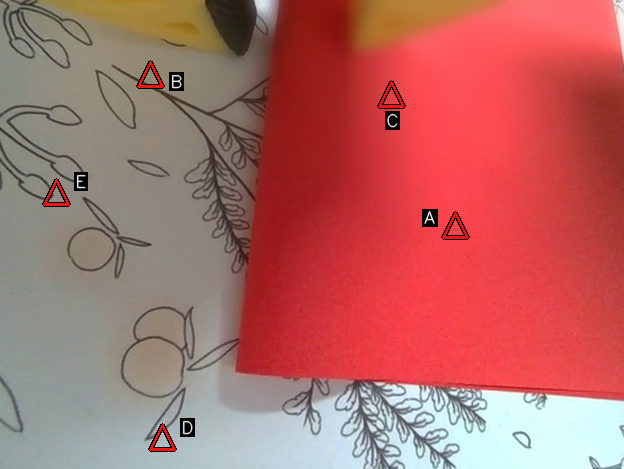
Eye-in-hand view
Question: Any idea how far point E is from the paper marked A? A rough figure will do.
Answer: Around 71 mm

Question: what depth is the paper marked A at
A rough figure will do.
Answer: Around 94 mm

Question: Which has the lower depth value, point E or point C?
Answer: Point E

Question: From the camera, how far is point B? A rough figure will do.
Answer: Around 82 mm

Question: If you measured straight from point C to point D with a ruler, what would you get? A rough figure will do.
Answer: Around 74 mm

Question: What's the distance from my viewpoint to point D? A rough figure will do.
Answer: Around 71 mm

